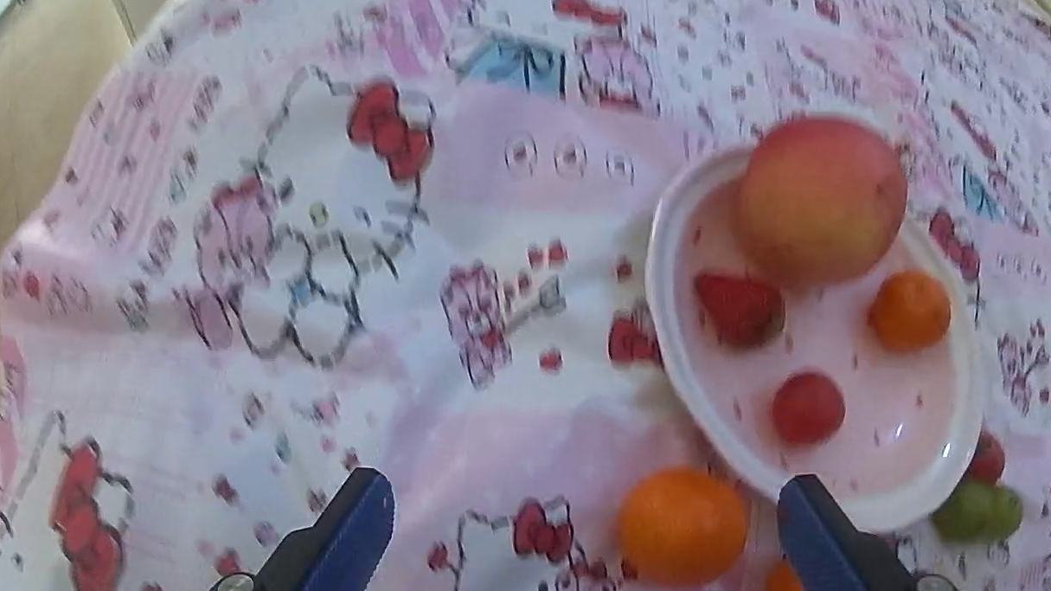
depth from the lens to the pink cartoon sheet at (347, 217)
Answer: 7.8 in.
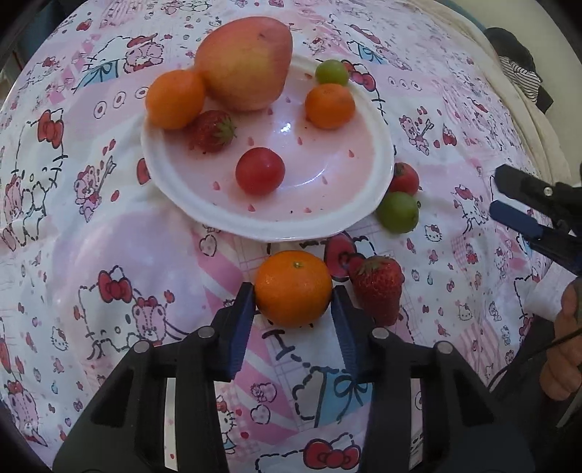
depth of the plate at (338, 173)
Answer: 6.8 in.
